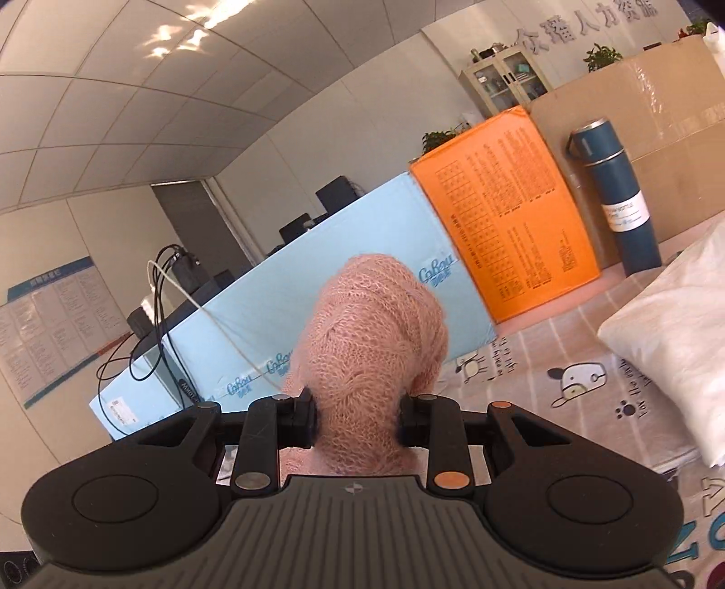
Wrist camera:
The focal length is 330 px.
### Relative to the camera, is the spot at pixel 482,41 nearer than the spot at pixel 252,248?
yes

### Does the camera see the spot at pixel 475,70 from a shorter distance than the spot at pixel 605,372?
no

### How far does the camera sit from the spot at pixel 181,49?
1.54 m

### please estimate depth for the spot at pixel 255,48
2.04 m

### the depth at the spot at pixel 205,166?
3.69 m

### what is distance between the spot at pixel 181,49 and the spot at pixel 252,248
2.93 m

